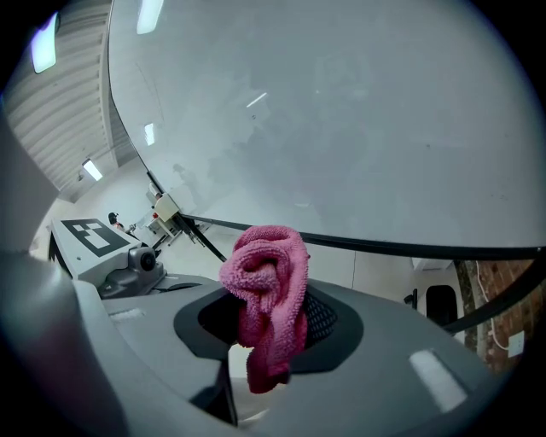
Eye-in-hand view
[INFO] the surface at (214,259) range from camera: 1.61 metres
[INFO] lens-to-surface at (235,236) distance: 1.77 metres
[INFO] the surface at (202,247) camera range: 1.97 metres
